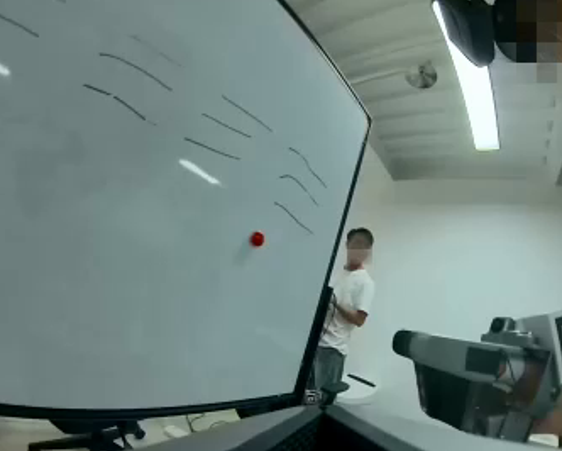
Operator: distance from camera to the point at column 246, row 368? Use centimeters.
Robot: 50.3 cm
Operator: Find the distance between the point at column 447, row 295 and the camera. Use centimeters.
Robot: 190.5 cm
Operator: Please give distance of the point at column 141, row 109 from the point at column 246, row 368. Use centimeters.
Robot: 52.6 cm
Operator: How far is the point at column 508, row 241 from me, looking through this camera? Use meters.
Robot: 1.776 m
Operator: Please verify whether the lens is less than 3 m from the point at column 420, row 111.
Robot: yep
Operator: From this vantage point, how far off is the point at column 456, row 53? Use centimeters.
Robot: 111.1 cm
